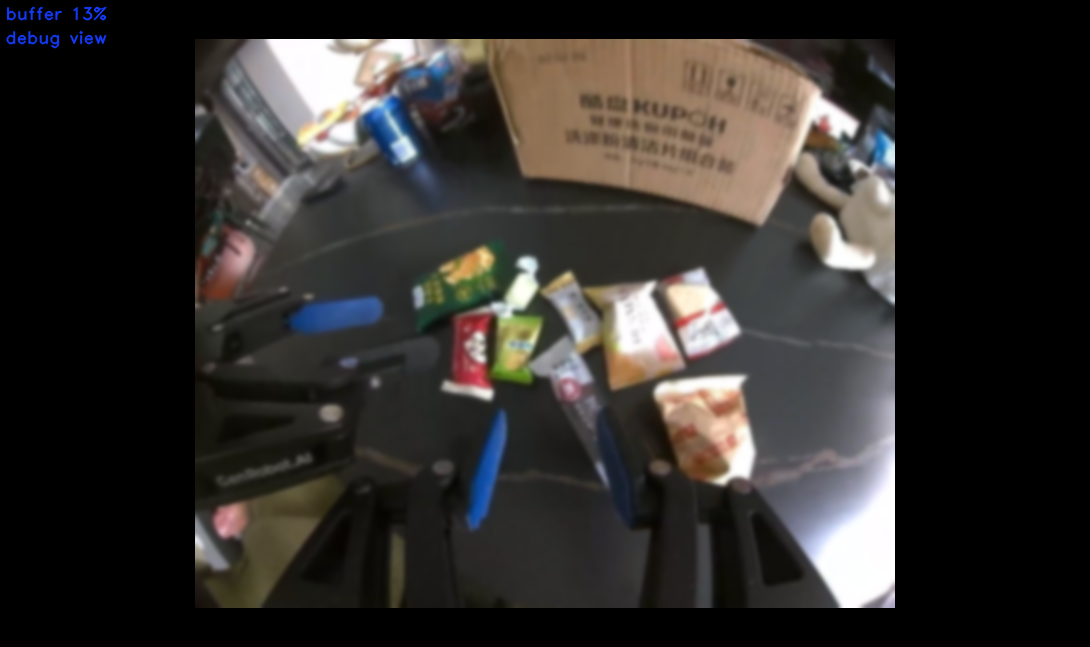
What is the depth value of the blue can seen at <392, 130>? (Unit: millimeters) Approximately 273 millimetres
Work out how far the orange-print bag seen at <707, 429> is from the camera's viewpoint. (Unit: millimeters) Approximately 121 millimetres
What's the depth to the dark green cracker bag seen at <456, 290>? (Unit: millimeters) Approximately 213 millimetres
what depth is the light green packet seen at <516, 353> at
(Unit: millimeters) Approximately 182 millimetres
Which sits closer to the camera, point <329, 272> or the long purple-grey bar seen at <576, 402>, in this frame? The long purple-grey bar seen at <576, 402>
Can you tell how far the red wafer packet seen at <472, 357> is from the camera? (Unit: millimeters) Approximately 181 millimetres
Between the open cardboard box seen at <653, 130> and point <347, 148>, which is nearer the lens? The open cardboard box seen at <653, 130>
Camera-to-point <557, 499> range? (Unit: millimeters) Approximately 154 millimetres
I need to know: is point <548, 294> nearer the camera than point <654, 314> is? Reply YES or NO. NO
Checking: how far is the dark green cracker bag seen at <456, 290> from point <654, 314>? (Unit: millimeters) Approximately 145 millimetres
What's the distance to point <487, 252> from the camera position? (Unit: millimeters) Approximately 224 millimetres
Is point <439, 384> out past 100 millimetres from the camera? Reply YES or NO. YES
